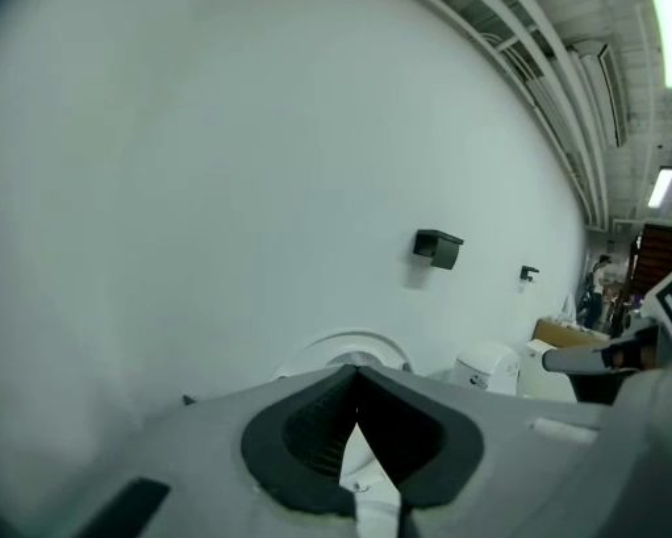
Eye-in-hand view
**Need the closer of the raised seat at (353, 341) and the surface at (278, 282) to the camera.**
The raised seat at (353, 341).

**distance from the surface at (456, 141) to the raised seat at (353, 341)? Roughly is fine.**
Approx. 101 cm.

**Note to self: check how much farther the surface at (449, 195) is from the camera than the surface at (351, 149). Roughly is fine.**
Approx. 17 cm.

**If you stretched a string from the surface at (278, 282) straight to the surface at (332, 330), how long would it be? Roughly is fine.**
Approx. 32 cm.

